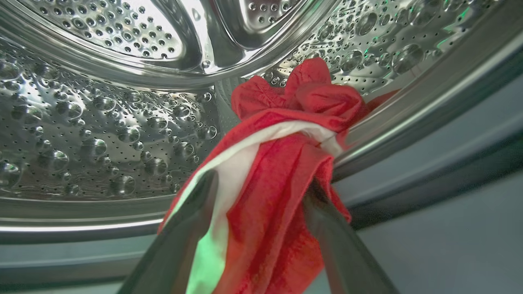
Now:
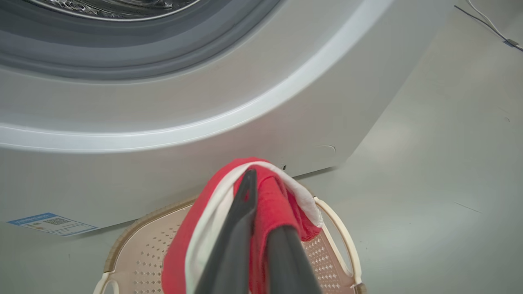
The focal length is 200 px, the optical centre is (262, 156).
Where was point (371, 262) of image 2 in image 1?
out of view
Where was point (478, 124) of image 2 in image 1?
out of view
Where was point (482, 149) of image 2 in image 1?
out of view
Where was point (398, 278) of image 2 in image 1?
out of view
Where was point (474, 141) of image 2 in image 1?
out of view
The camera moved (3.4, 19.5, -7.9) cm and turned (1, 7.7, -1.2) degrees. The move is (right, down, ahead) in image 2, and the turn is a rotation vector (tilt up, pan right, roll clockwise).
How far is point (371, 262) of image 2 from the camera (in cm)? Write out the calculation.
Match in image 1: out of view, so can't triangulate
Depth by eye ≈ 38.7 cm
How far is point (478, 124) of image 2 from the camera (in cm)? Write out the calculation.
Match in image 1: out of view, so can't triangulate
Depth by eye ≈ 52.9 cm
